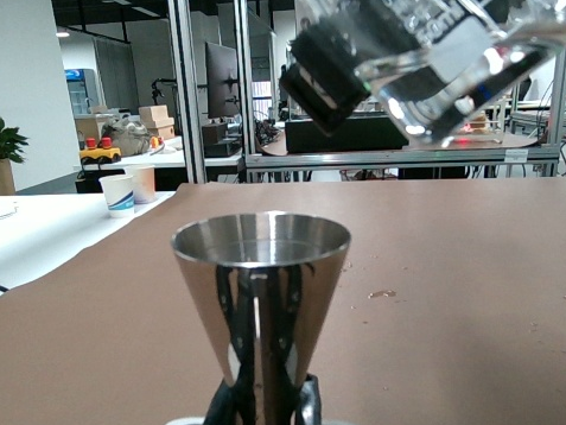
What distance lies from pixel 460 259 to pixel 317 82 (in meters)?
0.455

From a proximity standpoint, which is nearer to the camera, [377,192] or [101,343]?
[101,343]

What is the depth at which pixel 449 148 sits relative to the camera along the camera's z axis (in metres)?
1.767

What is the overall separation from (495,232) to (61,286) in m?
0.656

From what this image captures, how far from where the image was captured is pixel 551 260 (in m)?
0.601

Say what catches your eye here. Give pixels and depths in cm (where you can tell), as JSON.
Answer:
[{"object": "clear cup", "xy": [443, 30]}, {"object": "cone", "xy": [261, 272], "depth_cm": 10.4}]

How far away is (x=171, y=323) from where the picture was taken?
49.3 cm

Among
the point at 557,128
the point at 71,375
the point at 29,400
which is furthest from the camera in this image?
the point at 557,128

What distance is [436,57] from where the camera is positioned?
216 millimetres

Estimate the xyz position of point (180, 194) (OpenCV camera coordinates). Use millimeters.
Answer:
(-252, -44, 1155)

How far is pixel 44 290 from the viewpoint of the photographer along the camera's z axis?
603 mm

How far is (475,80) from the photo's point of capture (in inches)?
8.40

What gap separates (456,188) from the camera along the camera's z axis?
3.520 ft

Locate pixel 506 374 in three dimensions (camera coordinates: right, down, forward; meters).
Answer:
(0.185, 0.134, 0.365)

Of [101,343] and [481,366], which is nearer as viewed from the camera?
[481,366]

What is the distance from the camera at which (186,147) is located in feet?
3.967

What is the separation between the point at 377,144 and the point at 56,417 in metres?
1.605

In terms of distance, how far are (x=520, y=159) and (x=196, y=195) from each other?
4.178 feet
